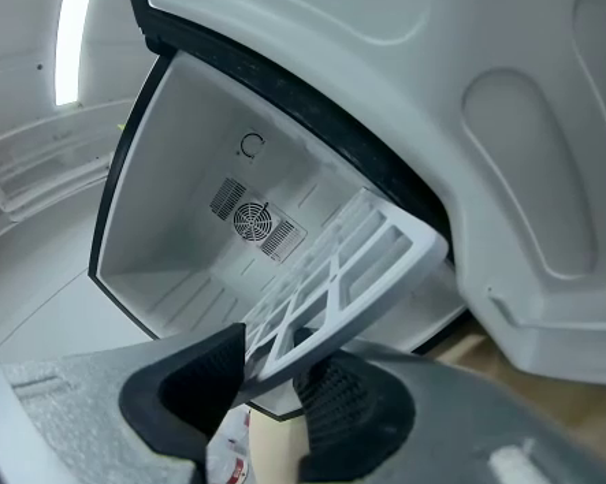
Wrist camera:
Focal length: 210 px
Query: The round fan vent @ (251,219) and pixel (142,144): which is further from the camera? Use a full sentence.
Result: In terms of distance to the camera, between the round fan vent @ (251,219) and pixel (142,144) the larger belongs to the round fan vent @ (251,219).
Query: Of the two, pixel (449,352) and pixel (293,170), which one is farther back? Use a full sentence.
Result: Out of pixel (449,352) and pixel (293,170), the one further from the camera is pixel (293,170).
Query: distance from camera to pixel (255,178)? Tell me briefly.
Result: The distance between the lens and pixel (255,178) is 15 inches.
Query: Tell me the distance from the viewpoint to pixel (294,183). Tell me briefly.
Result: The image puts pixel (294,183) at a depth of 15 inches.
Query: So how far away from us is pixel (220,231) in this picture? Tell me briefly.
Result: The depth of pixel (220,231) is 16 inches.
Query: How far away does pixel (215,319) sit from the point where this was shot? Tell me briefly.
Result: The camera sees pixel (215,319) at a depth of 15 inches.
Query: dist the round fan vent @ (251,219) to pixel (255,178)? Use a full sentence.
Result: Going straight from the round fan vent @ (251,219) to pixel (255,178) covers 3 inches.
